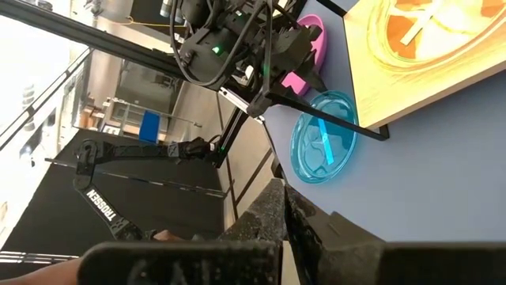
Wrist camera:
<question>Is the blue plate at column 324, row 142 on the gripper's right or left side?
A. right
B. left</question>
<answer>A</answer>
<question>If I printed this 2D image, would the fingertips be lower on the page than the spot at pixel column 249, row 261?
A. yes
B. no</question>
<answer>B</answer>
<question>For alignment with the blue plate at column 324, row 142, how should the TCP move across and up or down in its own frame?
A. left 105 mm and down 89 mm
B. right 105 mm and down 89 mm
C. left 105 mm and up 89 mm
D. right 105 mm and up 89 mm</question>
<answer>B</answer>
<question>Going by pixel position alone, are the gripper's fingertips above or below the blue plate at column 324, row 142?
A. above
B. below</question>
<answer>B</answer>
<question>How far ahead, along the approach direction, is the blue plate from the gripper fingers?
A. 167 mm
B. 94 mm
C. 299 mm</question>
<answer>C</answer>
